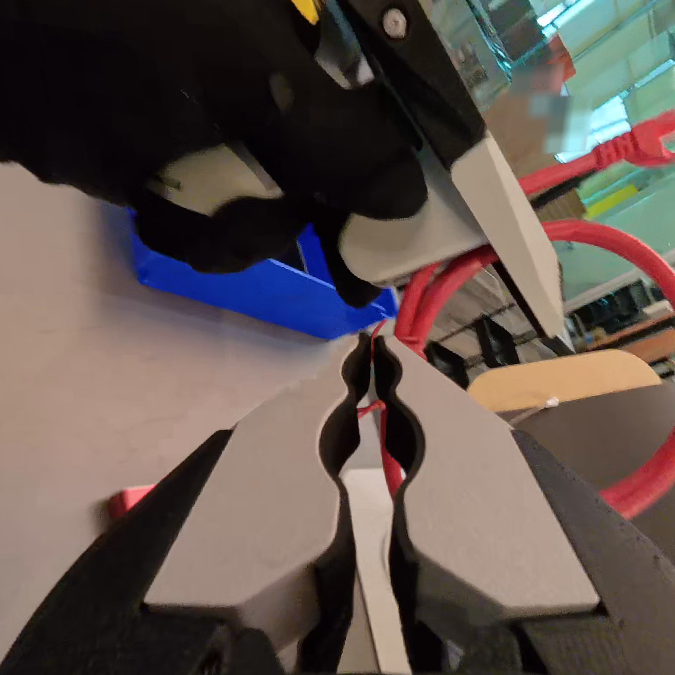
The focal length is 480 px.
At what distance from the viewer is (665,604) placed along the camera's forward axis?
0.057 m

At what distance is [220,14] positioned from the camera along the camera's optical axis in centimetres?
14.3

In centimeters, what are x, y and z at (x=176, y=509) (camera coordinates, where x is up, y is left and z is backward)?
(-2.8, 2.6, -7.7)

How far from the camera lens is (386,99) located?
0.148 m

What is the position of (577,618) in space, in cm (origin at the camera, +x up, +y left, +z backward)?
(-3.7, -3.2, -5.7)

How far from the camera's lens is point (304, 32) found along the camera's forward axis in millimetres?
165

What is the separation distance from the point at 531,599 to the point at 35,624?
65mm

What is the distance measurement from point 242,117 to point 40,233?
1.050 ft

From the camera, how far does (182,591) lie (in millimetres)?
64

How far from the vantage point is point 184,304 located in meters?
0.475

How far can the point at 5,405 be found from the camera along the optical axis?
319 millimetres

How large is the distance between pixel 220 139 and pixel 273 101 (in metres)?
0.030

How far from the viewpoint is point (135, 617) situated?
2.40 inches

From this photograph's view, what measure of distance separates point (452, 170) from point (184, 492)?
0.113 meters

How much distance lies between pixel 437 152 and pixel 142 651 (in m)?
0.136

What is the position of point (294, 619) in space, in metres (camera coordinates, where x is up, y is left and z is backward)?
(-0.041, 0.006, -0.066)

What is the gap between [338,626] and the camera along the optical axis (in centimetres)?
42.2
